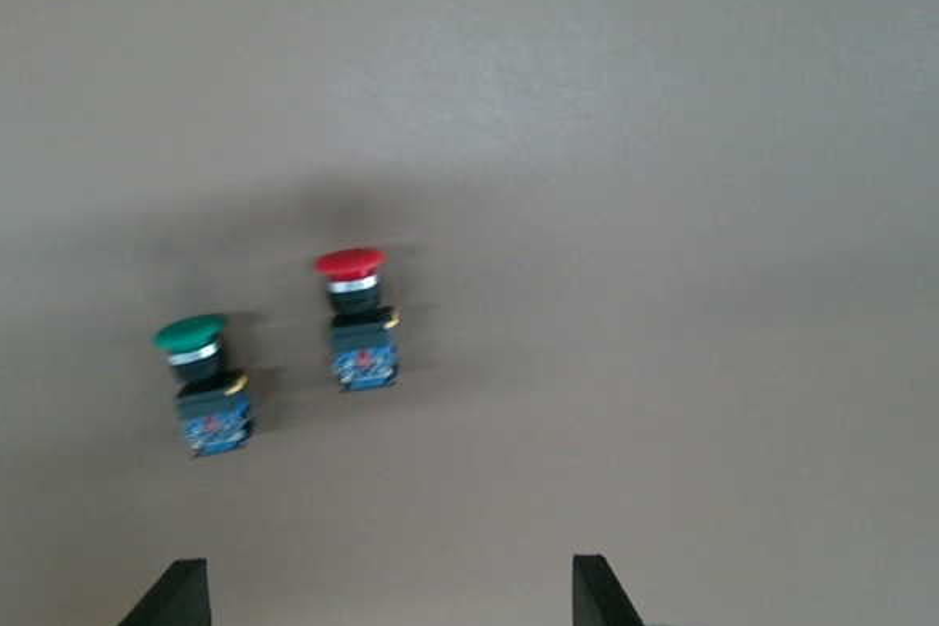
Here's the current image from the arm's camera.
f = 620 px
Were the red button @ [348, 264] and the green-capped button @ [184, 336] swapped, would the camera then see the green-capped button @ [184, 336] to the left or right of the red button @ [348, 264]? Answer: Right
Suppose a detector swapped the horizontal pixel positions of the red button @ [348, 264] and the green-capped button @ [184, 336], with x growing rightward. Would the x-value it gives the green-capped button @ [184, 336] be too small or too large? Answer: Too large
